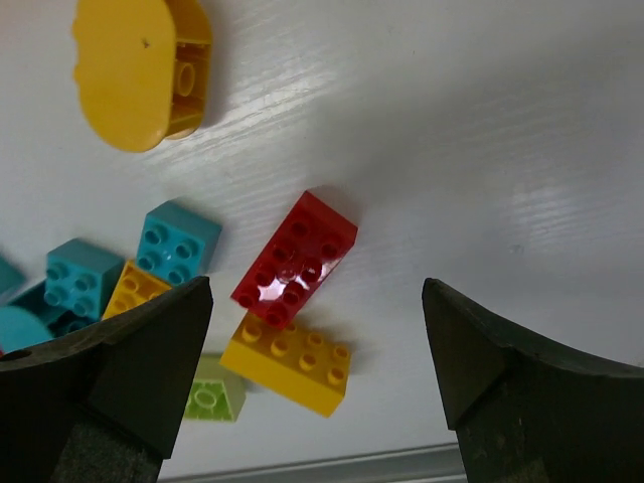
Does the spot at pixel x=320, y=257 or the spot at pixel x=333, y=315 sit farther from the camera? spot at pixel x=333, y=315
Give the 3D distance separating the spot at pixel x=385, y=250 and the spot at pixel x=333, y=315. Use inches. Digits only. 1.9
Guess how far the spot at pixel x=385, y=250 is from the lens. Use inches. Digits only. 7.6
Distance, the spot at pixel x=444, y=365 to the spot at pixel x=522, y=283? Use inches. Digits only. 3.6
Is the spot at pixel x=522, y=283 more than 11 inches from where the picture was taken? No
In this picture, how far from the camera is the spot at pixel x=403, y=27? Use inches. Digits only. 6.0
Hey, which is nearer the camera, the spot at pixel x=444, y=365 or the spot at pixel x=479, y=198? spot at pixel x=444, y=365
